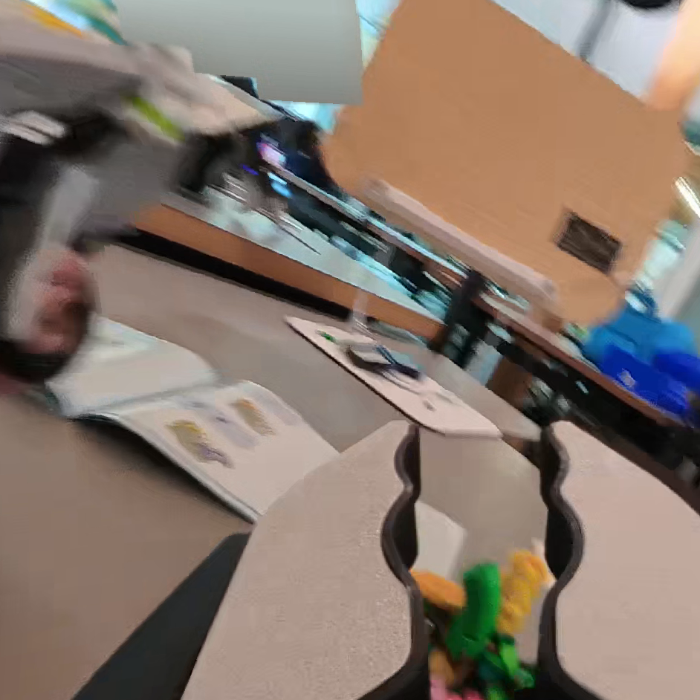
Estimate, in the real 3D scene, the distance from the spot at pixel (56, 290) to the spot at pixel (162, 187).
39mm

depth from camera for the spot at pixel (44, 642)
187mm

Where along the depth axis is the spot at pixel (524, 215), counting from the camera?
627mm

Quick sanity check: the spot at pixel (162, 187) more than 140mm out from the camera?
Yes

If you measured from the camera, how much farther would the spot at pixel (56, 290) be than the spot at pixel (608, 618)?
120mm

